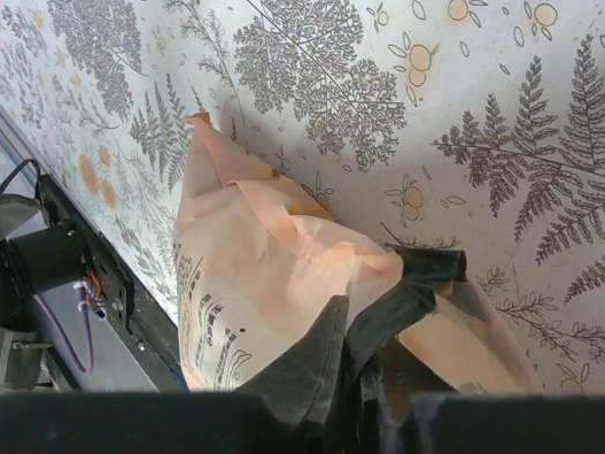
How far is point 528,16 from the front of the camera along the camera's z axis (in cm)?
16.5

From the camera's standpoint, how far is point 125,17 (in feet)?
1.194

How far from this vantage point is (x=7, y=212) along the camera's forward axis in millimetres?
237

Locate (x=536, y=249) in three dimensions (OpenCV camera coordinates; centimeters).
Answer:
(9.2, 0.9, 18.6)

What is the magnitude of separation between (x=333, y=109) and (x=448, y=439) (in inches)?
8.89

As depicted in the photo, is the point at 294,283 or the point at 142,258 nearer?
the point at 294,283

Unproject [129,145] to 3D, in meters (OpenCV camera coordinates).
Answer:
(-0.140, -0.066, 0.423)

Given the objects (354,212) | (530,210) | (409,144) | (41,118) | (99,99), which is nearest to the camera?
(530,210)

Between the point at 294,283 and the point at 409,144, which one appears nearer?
the point at 294,283

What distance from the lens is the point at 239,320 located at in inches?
7.20

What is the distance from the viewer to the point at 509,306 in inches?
7.97

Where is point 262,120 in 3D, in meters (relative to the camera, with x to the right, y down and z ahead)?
(-0.022, -0.060, 0.287)

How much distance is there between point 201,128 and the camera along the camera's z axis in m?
0.285

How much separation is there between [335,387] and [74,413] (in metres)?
0.052

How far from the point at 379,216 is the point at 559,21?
0.116 metres

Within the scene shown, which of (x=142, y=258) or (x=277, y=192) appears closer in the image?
(x=277, y=192)

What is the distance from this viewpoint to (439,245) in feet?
0.724

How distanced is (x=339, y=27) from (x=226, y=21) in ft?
0.278

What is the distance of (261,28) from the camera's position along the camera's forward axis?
0.265 meters

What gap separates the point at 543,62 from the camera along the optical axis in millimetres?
165

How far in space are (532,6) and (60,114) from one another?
0.470 meters

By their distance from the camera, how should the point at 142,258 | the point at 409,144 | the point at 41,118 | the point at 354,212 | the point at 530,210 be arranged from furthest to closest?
the point at 41,118 > the point at 142,258 > the point at 354,212 > the point at 409,144 > the point at 530,210
